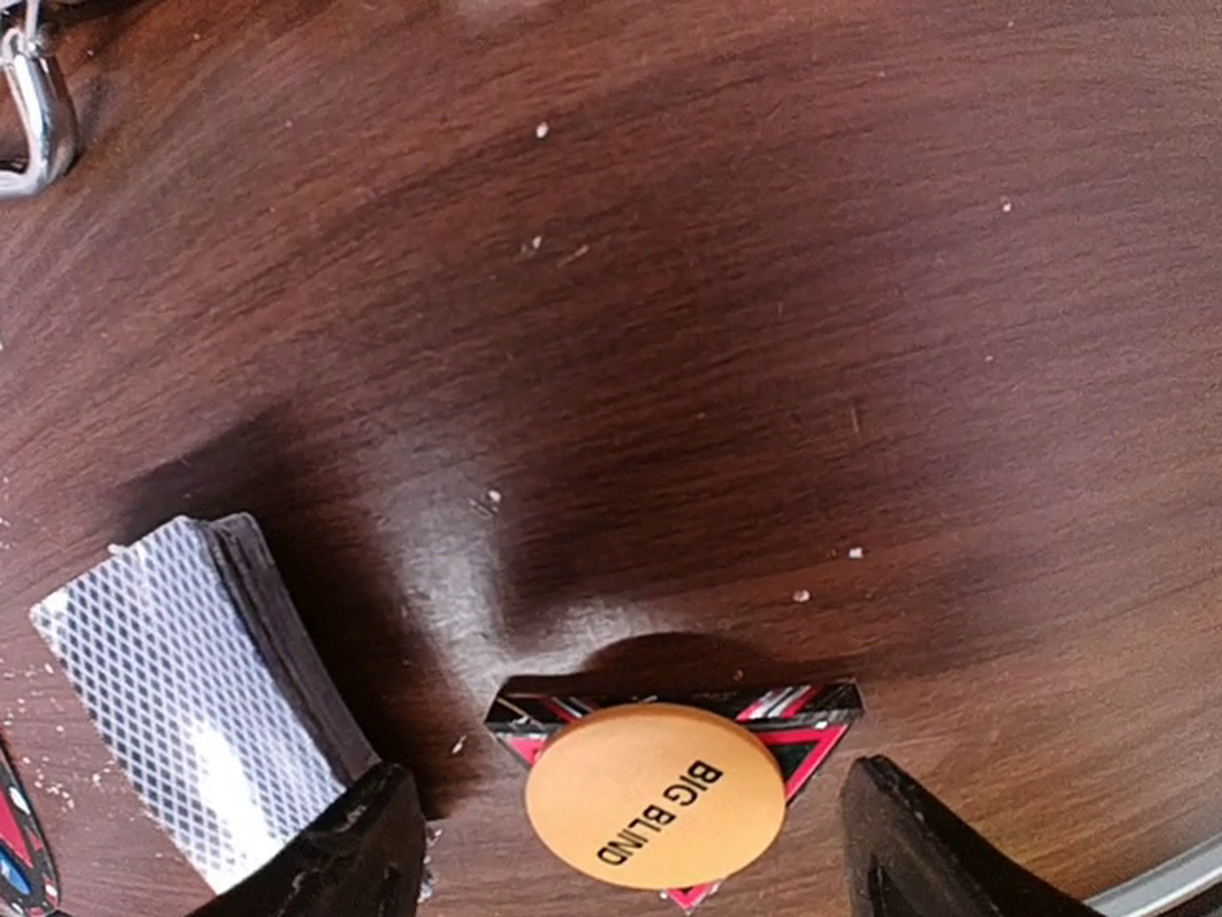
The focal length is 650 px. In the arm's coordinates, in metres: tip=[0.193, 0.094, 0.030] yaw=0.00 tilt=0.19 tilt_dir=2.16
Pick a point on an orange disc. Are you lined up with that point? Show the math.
Orange disc: pixel (646, 793)
Spot straight below the gripper: (636, 759)
Error right in the image ≈ 0.002 m
Error up in the image ≈ -0.008 m
Image right, in the arm's axes = (cos(yaw), sin(yaw)) = (cos(0.00), sin(0.00)) = (1.000, 0.000)
Image up, in the arm's axes = (-sin(yaw), cos(yaw)) = (0.000, 1.000)
Move = error right × image right + error up × image up = 0.002 × (1.000, 0.000) + (-0.008) × (0.000, 1.000) = (0.002, -0.008) m
New position = tip + move = (0.193, 0.094) + (0.002, -0.008) = (0.195, 0.086) m
Distance to move = √(0.002² + (-0.008)²) = 0.008 m
Lined up (within 0.02 m)? 0.008 < 0.02, so yes
